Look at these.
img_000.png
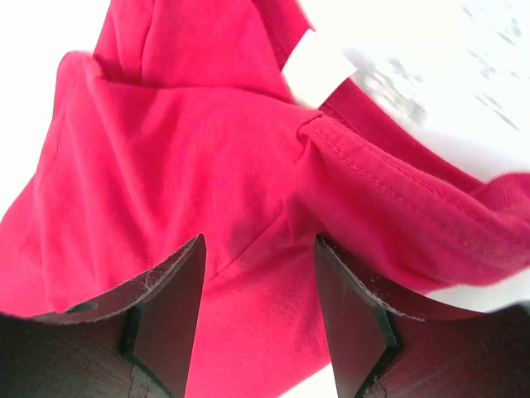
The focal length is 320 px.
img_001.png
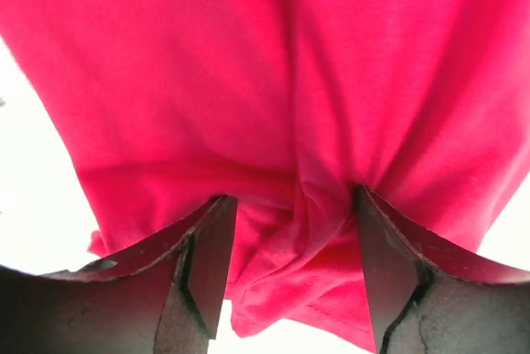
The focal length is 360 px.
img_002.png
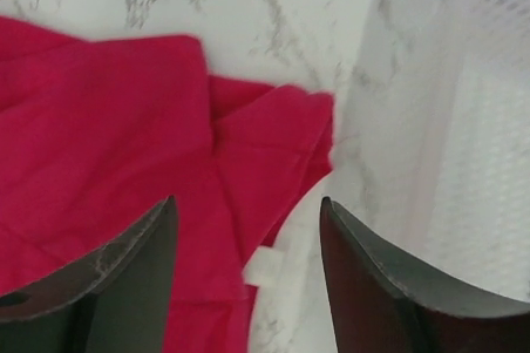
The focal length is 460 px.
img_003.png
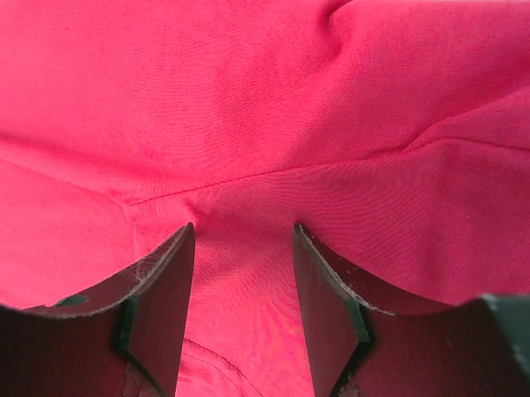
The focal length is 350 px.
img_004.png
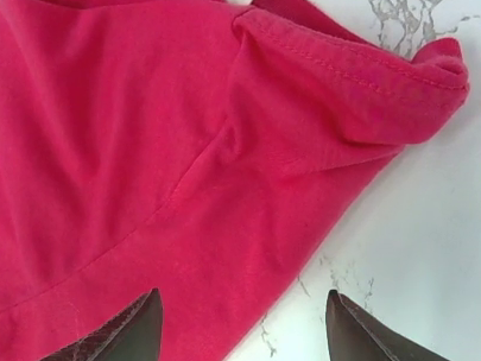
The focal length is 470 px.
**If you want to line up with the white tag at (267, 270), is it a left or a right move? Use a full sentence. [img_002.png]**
Aligning the TCP with the white tag at (267, 270) requires a shift to the right.

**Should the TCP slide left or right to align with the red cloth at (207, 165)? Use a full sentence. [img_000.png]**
The red cloth at (207, 165) is positioned to the gripper's left.

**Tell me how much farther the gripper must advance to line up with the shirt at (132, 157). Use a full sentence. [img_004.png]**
Only counting the approach direction, the shirt at (132, 157) is forward of the fingertip plane by 9.0 centimeters.

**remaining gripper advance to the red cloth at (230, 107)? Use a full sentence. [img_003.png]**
Along the tool axis, the red cloth at (230, 107) sits beyond the tool tip by 4.3 centimeters.

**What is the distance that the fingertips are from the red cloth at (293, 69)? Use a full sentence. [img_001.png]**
The distance from the fingertips to the red cloth at (293, 69) is 5.5 centimeters.

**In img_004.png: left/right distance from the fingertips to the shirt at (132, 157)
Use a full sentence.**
To line the gripper up with the shirt at (132, 157), it needs to move 5.2 centimeters to the left.

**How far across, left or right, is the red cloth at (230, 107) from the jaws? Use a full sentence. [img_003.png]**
The horizontal offset in the image from the tool tip to the red cloth at (230, 107) is 0.5 centimeters to the left.

